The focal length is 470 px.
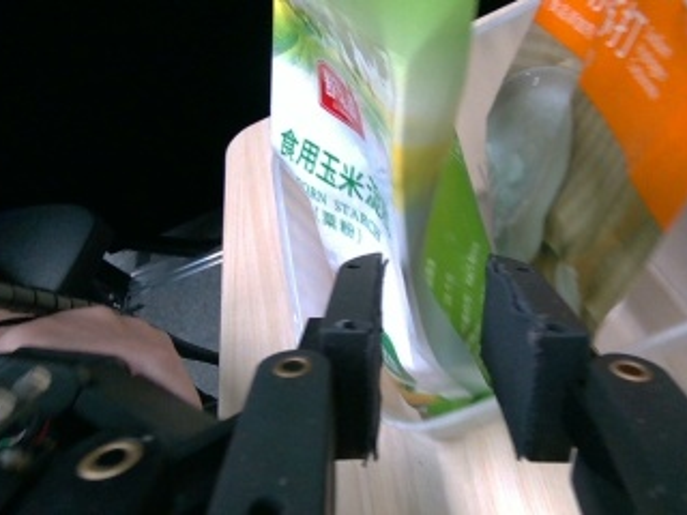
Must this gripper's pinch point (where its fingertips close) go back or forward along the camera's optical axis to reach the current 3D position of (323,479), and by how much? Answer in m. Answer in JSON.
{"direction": "back", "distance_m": 0.061}

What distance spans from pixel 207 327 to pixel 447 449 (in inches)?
43.00

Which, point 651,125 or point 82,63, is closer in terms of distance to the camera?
point 651,125

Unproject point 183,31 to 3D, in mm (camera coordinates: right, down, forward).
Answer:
(-275, -393, 835)

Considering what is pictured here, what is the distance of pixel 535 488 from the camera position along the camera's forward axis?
18.4cm

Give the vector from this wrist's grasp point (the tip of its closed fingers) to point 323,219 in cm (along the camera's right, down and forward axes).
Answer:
(-2.7, -2.1, 6.9)

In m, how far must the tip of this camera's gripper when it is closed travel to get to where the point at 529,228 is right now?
0.08

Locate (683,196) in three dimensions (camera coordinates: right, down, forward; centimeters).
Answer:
(7.7, -1.4, 9.8)

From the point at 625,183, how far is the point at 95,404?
155 mm

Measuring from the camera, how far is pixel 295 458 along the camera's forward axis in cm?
5.3

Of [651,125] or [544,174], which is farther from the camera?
[544,174]

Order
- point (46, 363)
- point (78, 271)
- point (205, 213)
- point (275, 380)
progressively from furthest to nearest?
point (205, 213) > point (78, 271) > point (46, 363) > point (275, 380)

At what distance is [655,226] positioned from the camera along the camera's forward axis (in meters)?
0.11

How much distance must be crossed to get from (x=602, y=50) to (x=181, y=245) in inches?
50.54

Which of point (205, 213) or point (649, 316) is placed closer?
point (649, 316)

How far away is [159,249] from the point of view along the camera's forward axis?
1299 mm

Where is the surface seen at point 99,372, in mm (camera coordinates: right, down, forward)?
(-69, 33, 140)

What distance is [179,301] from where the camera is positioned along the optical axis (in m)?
1.32

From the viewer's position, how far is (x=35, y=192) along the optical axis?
108.6 centimetres

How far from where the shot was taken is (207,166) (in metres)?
1.08

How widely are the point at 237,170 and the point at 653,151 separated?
330 millimetres

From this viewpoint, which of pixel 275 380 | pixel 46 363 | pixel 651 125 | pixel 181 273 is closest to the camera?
pixel 275 380

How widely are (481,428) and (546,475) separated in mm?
32

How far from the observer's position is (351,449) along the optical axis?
0.08m

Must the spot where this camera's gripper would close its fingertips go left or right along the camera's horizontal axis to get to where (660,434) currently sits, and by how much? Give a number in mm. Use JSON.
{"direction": "right", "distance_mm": 18}

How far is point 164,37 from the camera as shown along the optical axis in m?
0.84

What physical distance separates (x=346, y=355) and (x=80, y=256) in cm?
30.9
